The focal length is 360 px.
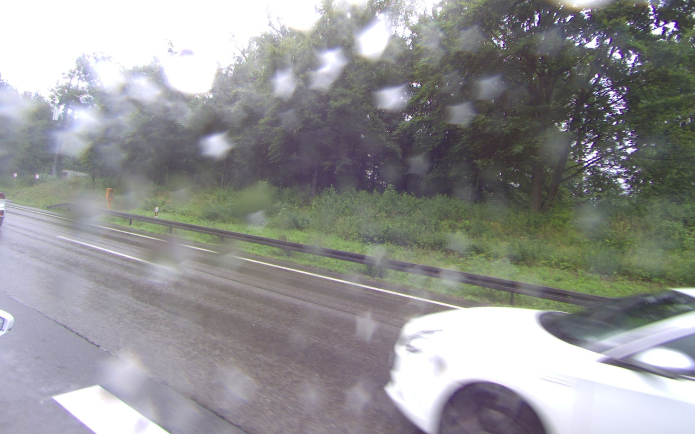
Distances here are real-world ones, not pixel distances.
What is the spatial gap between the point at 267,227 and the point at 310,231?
2.56m

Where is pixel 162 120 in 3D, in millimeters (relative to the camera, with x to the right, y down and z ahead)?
(-14765, -8096, 28246)

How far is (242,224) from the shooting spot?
18.8 meters

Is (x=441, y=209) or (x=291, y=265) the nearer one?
(x=291, y=265)

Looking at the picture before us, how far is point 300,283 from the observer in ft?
29.6

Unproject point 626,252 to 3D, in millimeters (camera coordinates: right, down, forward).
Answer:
(9586, 850, 12352)

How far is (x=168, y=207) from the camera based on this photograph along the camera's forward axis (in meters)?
23.9

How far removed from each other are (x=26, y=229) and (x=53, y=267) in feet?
16.3

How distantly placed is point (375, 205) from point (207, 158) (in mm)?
17939

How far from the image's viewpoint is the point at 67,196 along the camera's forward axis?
30.6 meters

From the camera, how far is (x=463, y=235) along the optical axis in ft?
47.6

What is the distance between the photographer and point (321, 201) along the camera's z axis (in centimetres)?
2112

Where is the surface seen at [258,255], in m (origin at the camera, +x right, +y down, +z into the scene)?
(-3.59, 1.11, 14.16)

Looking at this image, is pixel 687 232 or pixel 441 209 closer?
pixel 687 232

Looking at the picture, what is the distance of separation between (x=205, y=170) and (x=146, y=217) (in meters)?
13.5

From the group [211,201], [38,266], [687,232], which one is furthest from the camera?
[211,201]

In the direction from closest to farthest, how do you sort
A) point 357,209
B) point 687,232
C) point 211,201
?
point 687,232 < point 357,209 < point 211,201

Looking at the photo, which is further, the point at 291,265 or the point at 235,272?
the point at 291,265

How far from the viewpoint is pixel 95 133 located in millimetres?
31433

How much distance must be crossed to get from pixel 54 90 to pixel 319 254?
117ft

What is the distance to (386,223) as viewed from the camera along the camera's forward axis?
17.4 meters

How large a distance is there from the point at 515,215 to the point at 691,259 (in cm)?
578

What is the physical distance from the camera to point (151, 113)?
29807mm
